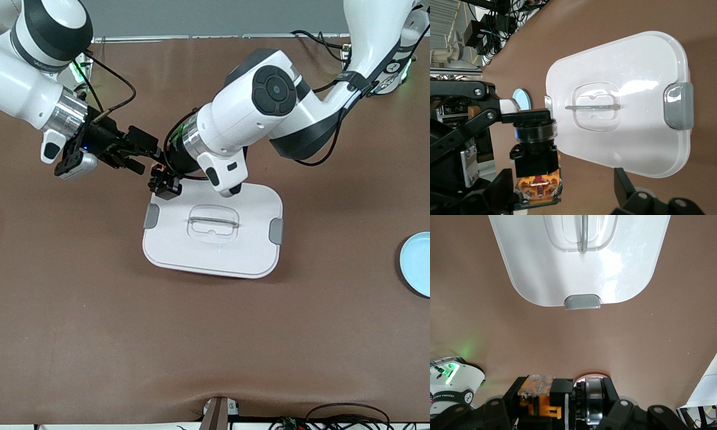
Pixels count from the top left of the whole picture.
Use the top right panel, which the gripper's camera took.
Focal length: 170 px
If you want to line up with the switch at <536, 168>, is it a left or a right move?
Left for the switch at <536, 168>.
Robot, how far up or down in your own frame do you need to shift to line up with the switch at <536, 168> (millimetres)? No need to be exact.
18 mm up relative to the gripper axis.
